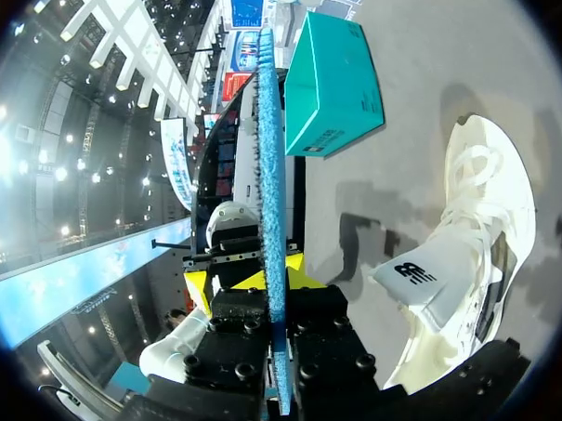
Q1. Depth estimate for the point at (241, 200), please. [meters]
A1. 2.51 meters

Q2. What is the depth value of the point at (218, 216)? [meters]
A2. 0.29 meters

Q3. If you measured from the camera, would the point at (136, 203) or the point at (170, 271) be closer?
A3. the point at (136, 203)

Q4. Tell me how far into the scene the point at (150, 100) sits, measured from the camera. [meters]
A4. 5.07 meters

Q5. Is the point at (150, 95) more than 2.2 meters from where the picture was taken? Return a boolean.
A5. true

